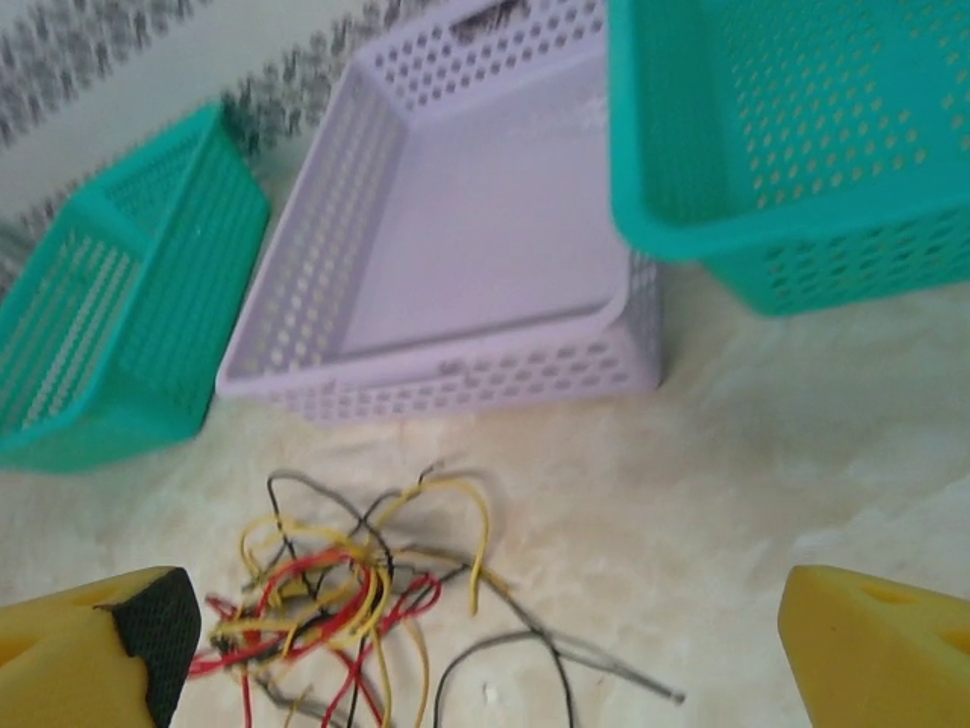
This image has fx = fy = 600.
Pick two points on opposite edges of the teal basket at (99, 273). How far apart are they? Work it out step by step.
Real size: about 34.6 cm
Edges: (67, 470), (179, 124)
Size in pixels = sqrt((179 - 67)^2 + (470 - 124)^2) = 364 px
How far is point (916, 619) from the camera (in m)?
0.07
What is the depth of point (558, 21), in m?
0.45
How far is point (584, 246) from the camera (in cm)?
37.1
